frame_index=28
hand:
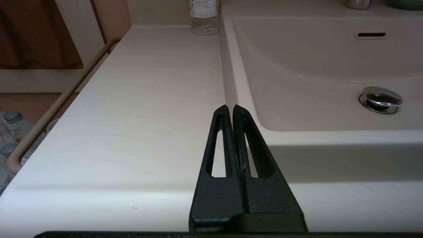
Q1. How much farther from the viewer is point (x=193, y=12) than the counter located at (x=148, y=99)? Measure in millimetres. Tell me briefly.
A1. 162 mm farther.

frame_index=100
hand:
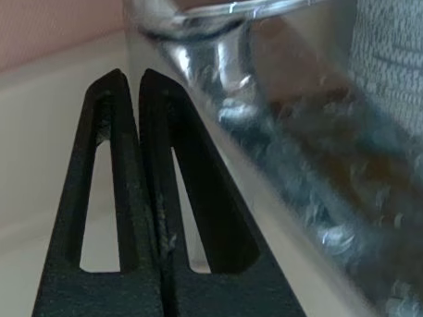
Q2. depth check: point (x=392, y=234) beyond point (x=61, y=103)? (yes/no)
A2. no

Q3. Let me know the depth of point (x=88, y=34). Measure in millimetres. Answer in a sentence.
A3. Its depth is about 270 mm.

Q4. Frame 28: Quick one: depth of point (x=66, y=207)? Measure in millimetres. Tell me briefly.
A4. Around 193 mm.

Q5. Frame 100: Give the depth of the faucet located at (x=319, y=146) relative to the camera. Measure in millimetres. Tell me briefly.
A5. Depth: 149 mm.

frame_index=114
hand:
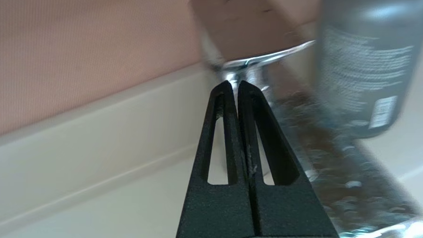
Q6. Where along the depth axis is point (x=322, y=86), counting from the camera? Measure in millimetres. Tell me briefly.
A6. 254 mm from the camera.

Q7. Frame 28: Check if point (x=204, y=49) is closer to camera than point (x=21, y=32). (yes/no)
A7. yes

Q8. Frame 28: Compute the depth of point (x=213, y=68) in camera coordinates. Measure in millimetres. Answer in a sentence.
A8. Point (x=213, y=68) sits about 389 mm away.

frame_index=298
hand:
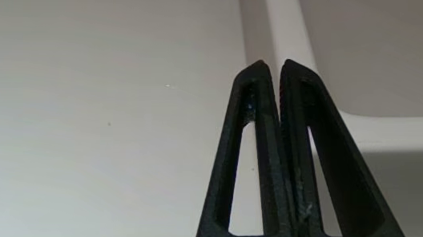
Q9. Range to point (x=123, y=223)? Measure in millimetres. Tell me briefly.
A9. 223 mm or so.

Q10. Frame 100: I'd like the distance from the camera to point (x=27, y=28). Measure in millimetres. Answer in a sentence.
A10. It's roughly 252 mm from the lens.

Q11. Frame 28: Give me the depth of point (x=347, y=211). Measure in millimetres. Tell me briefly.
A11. About 191 mm.

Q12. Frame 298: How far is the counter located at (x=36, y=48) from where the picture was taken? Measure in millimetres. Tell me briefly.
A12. 310 mm, roughly.

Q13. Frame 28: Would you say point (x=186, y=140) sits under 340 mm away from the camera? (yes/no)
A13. yes

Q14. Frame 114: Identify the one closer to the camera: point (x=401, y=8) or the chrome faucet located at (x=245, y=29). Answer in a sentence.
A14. The chrome faucet located at (x=245, y=29) is closest.

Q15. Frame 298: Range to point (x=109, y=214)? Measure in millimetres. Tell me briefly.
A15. 225 mm, roughly.

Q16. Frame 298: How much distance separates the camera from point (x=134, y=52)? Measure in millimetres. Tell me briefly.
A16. Estimated at 308 mm.

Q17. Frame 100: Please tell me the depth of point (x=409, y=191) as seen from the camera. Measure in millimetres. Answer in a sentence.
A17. The camera is 138 mm from point (x=409, y=191).

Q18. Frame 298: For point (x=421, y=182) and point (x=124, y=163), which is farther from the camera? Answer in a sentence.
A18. Point (x=124, y=163) lies farther out.

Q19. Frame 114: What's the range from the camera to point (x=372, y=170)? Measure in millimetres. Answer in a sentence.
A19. It's roughly 118 mm from the lens.

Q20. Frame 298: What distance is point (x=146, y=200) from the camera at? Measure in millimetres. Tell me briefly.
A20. Approximately 231 mm.

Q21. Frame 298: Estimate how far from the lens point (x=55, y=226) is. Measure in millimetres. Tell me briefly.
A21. Around 221 mm.

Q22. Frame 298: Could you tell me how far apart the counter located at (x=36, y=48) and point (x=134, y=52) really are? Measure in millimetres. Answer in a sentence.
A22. It's about 58 mm.

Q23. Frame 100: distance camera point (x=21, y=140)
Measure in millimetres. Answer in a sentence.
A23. It's roughly 271 mm from the lens.

